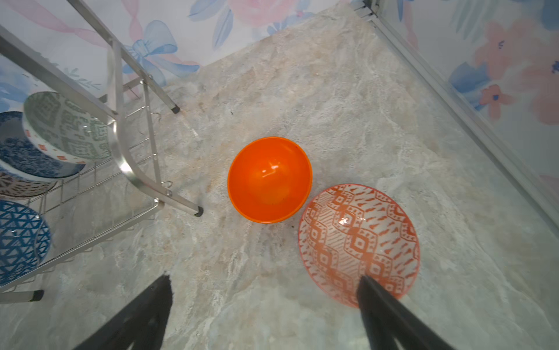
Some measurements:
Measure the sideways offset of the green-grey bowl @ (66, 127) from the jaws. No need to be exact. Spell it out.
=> Three hundred fifty-one millimetres to the left
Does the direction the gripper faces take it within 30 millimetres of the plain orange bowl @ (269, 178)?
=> No
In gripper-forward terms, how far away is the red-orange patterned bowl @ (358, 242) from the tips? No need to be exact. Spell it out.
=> One hundred twenty-seven millimetres
